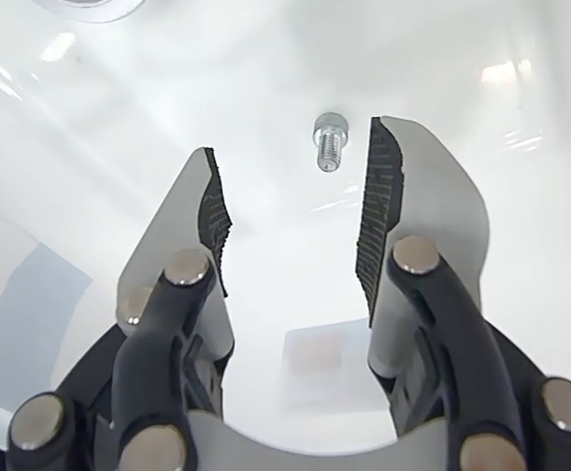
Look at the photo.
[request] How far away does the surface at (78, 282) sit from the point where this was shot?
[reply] 27.6cm
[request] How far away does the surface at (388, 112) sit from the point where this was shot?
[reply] 15.2cm
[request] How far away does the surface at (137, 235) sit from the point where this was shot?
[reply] 23.2cm
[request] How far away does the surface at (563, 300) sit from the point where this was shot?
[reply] 22.5cm
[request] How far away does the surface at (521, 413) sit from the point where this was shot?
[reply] 7.2cm
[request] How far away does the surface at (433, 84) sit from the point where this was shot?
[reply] 14.0cm
